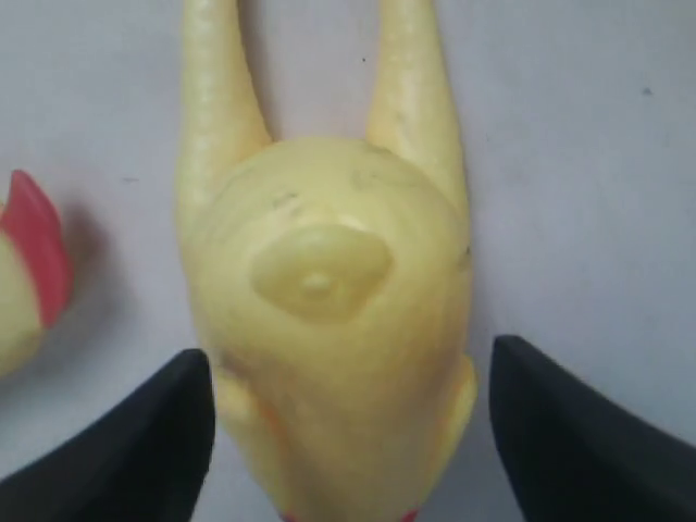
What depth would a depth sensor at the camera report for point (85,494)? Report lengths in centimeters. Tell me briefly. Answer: The depth is 7 centimeters.
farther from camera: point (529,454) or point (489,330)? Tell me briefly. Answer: Point (489,330) is further.
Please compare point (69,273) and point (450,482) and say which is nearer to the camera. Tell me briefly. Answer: point (69,273)
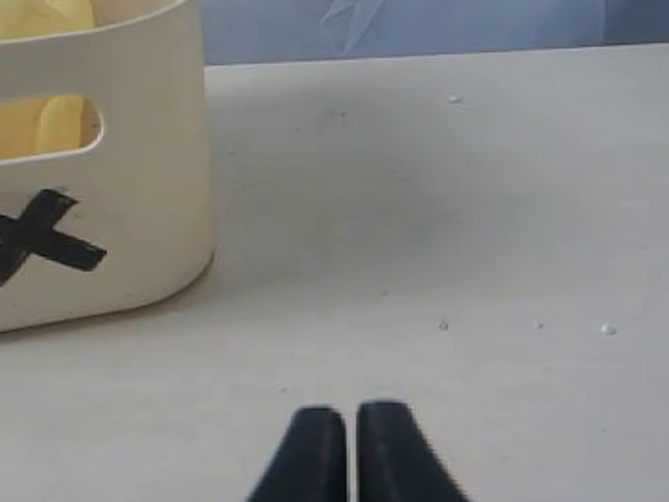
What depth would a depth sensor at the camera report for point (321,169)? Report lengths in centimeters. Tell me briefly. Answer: The depth is 55 centimeters.
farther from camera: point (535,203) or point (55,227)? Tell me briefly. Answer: Point (535,203) is further.
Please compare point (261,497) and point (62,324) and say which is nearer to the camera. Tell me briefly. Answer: point (261,497)
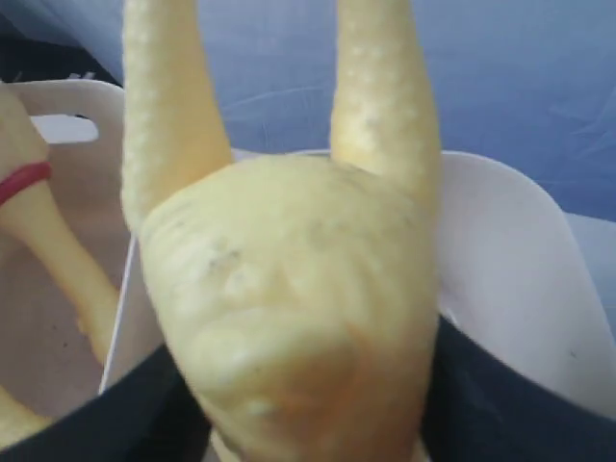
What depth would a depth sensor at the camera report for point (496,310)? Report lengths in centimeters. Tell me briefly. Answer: The depth is 29 centimeters.
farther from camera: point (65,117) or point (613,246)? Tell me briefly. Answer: Point (613,246) is further.
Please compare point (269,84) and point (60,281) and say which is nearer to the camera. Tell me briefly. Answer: point (60,281)
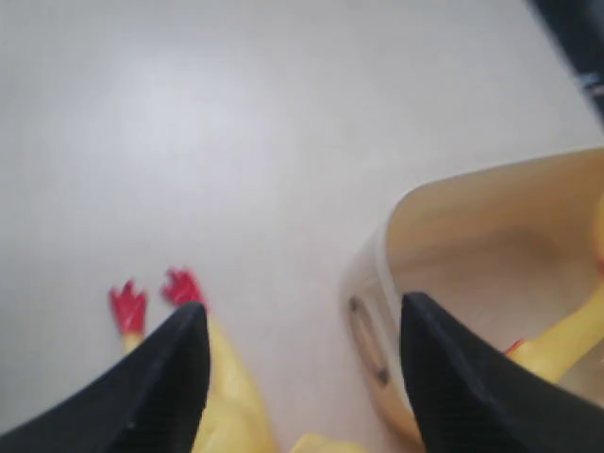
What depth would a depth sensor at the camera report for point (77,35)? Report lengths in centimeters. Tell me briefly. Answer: The depth is 45 centimeters.
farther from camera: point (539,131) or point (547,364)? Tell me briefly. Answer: Point (539,131) is further.
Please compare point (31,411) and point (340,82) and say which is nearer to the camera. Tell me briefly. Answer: point (31,411)
